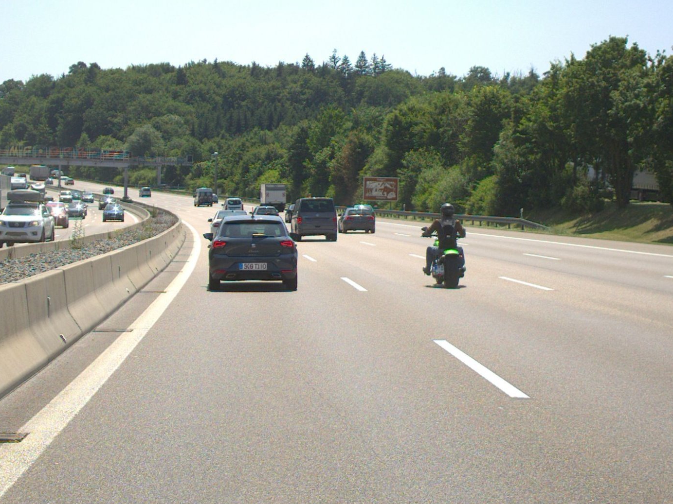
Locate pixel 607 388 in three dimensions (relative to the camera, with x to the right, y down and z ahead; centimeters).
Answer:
(236, 118, 1461)

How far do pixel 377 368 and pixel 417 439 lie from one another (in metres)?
5.11

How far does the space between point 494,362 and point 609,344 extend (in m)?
2.53

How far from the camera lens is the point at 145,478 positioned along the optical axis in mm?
9705

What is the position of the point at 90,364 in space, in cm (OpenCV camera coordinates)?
(-246, 112, 1666)

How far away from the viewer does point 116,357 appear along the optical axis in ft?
57.0

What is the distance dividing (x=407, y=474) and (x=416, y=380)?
214 inches

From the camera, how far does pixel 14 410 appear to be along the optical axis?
1272 centimetres

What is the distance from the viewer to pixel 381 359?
1722cm

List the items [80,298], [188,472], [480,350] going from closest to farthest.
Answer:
1. [188,472]
2. [480,350]
3. [80,298]

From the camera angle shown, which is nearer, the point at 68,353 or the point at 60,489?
the point at 60,489

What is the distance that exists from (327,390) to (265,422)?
7.70 ft

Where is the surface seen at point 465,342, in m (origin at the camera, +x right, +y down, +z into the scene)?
(1.48, 1.04, 19.22)

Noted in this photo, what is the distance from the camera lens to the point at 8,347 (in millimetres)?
14247

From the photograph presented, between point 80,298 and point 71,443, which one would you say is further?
point 80,298

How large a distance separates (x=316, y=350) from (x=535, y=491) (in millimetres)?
9267

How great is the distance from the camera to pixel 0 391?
12.9m

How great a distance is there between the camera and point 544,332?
2091 centimetres

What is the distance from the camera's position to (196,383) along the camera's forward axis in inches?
588

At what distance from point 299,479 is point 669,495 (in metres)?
2.06

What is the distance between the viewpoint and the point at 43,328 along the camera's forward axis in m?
16.3

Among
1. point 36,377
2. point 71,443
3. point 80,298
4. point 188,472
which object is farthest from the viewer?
point 80,298

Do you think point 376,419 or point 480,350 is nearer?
point 376,419
